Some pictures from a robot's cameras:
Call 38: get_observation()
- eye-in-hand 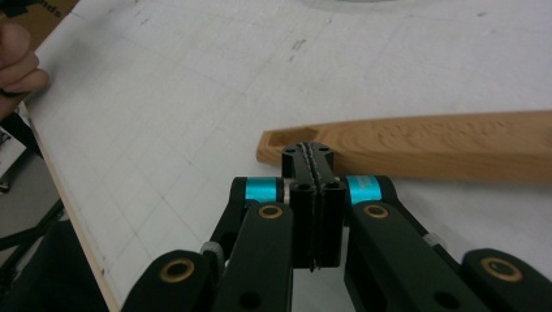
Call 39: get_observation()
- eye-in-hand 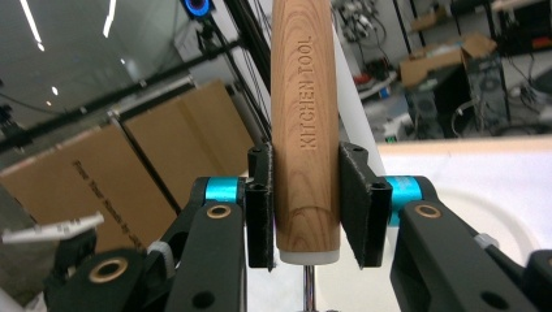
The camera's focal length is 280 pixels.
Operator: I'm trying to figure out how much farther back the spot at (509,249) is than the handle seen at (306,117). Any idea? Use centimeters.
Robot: 13.6 centimetres
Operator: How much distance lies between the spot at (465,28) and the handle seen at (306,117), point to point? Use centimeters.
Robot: 290.2 centimetres
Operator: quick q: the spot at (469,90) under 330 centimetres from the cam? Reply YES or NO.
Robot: YES
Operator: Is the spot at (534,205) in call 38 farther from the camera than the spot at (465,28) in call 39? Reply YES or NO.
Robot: NO
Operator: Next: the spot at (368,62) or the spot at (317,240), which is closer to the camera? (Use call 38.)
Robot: the spot at (317,240)
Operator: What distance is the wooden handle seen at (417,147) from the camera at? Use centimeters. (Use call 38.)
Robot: 9.3 centimetres
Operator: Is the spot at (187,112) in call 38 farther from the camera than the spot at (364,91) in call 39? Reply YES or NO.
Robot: NO
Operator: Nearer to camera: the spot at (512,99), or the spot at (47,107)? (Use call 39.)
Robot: the spot at (512,99)
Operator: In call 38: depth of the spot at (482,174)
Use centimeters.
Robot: 8.5 centimetres
